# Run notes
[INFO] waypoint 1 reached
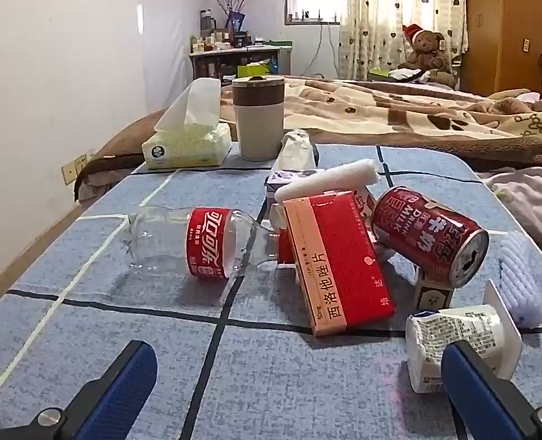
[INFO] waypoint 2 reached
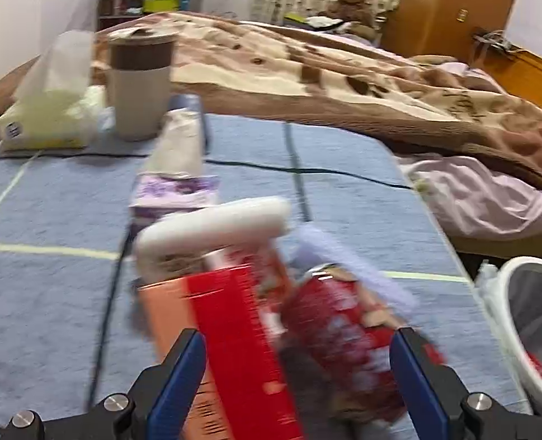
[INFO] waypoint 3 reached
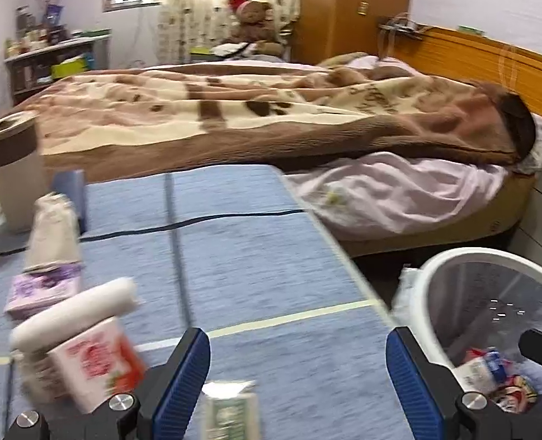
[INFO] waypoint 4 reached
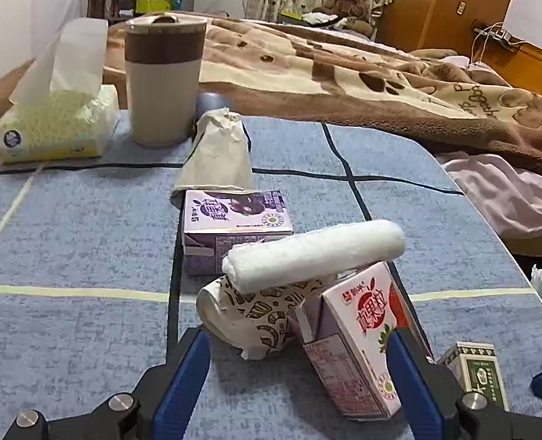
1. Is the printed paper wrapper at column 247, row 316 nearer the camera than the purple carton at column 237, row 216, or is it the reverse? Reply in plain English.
The nearer to the camera, of the printed paper wrapper at column 247, row 316 and the purple carton at column 237, row 216, is the printed paper wrapper.
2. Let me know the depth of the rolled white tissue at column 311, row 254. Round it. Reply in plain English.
The distance between the camera and the rolled white tissue at column 311, row 254 comes out to 7 inches.
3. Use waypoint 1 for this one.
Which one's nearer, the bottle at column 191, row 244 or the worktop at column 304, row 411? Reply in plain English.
The bottle at column 191, row 244 and the worktop at column 304, row 411 differ in depth, and the closer of them is the worktop.
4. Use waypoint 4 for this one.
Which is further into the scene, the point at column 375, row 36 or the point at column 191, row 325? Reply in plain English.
Of the point at column 375, row 36 and the point at column 191, row 325, the more distant from the viewpoint is the point at column 375, row 36.
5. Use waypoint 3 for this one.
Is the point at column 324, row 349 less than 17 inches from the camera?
Yes
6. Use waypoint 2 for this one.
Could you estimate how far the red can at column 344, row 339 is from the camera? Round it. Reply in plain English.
From where the picture was taken, the red can at column 344, row 339 is about 6 inches away.
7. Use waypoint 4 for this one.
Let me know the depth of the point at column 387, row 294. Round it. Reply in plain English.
Seen from the camera, the point at column 387, row 294 lies at a depth of 7 inches.
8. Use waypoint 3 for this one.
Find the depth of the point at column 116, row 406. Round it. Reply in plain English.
The point at column 116, row 406 is at a depth of 3 inches.
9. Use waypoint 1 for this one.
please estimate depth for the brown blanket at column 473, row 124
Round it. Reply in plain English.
The camera is separated from the brown blanket at column 473, row 124 by 37 inches.
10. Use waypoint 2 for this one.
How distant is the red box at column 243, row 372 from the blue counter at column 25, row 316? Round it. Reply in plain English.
The estimated distance from the red box at column 243, row 372 to the blue counter at column 25, row 316 is 7 inches.
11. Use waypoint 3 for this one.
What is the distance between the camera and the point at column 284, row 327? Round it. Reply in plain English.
Relative to the camera, the point at column 284, row 327 sits at a depth of 10 inches.
